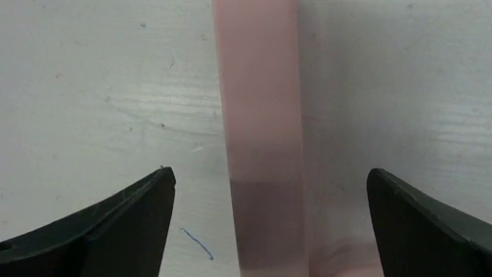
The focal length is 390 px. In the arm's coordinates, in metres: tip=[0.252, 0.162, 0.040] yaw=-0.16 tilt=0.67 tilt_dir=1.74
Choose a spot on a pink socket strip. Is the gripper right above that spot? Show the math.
Pink socket strip: pixel (253, 13)
Where the gripper would land: (270, 178)
Gap right in the image ≈ -0.004 m
Gap up in the image ≈ 0.061 m
Image right, in the arm's axes = (cos(yaw), sin(yaw)) = (cos(-0.16), sin(-0.16)) = (0.987, -0.159)
Image up, in the arm's axes = (-sin(yaw), cos(yaw)) = (0.159, 0.987)
Move = gap right · image right + gap up · image up = -0.004 · (0.987, -0.159) + 0.061 · (0.159, 0.987) = (0.006, 0.061) m
Target = tip + move = (0.252, 0.162) + (0.006, 0.061) = (0.258, 0.223) m
Distance to move = √(0.006² + 0.061²) = 0.061 m
Lined up (within 0.02 m)? 0.061 ≥ 0.02, so no
